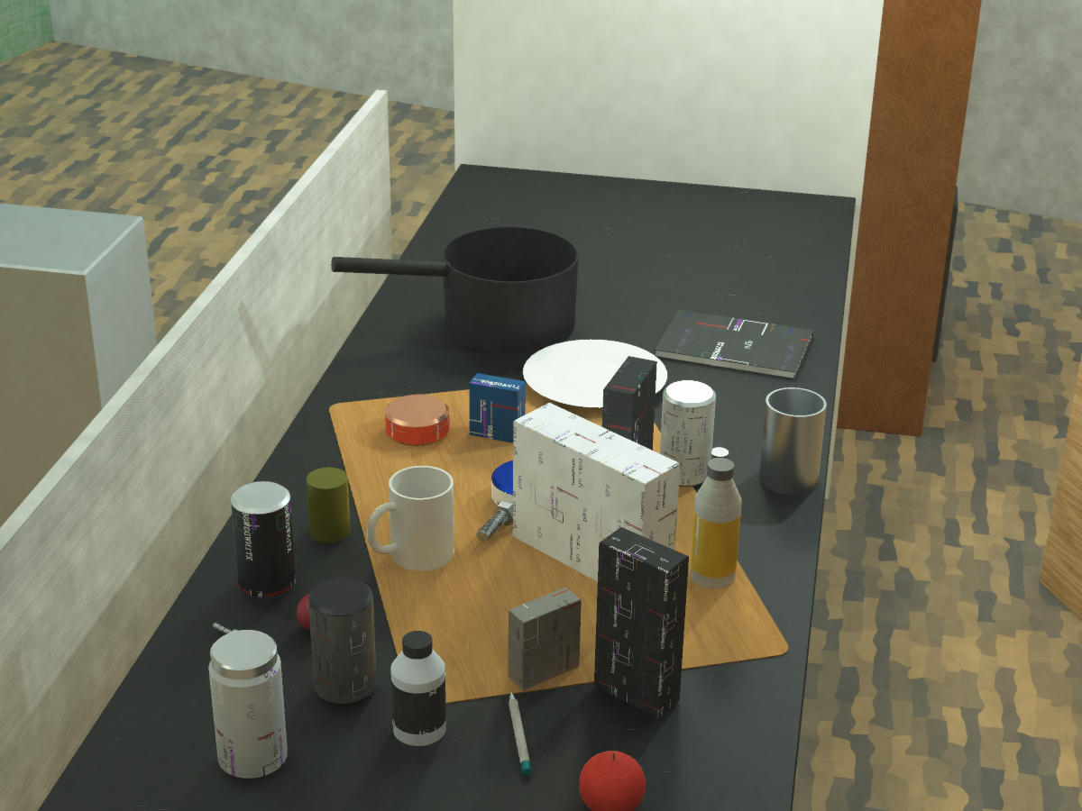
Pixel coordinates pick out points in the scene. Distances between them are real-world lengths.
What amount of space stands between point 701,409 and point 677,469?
0.221m

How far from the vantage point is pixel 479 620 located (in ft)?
6.409

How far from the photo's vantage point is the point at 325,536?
2.084 metres

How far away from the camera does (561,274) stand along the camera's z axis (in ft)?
8.187

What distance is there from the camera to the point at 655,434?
2.322 m

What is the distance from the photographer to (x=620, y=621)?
5.864 feet

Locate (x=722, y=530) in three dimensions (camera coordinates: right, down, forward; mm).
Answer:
(206, 142, 1974)

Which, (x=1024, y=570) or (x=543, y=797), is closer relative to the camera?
(x=543, y=797)

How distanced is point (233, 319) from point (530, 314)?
16.70 inches

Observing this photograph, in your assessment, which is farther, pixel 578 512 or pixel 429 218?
pixel 429 218

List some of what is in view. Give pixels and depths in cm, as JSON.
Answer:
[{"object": "book", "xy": [735, 343], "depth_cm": 253.5}, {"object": "can", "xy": [417, 420], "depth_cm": 227.6}]

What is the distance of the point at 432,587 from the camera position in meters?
2.009

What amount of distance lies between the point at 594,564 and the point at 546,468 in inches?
4.91

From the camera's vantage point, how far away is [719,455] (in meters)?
2.275

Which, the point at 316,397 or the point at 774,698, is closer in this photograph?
the point at 774,698

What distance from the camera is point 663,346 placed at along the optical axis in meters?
2.524

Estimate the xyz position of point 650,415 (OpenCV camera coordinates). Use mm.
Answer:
(134, 13, 2123)

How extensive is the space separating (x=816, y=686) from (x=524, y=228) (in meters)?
0.900
